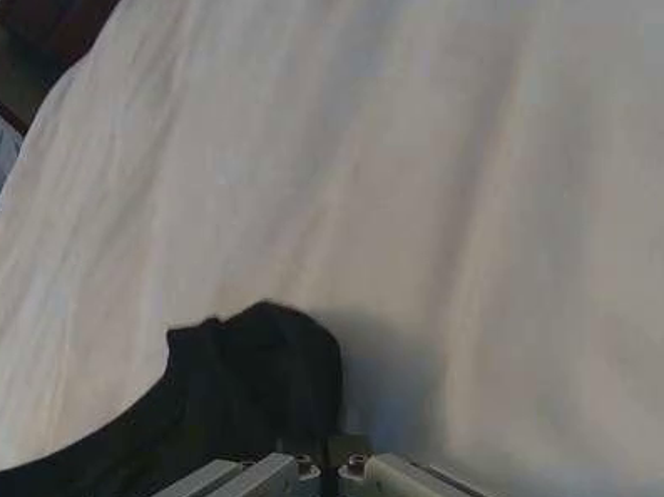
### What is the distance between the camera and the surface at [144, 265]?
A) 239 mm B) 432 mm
B

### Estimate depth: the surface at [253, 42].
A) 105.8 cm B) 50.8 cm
B

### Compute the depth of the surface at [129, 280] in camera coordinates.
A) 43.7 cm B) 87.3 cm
A

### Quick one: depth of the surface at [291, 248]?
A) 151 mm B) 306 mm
B

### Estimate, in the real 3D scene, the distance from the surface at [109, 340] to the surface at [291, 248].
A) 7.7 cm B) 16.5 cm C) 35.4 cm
B

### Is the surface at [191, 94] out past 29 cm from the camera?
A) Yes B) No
A

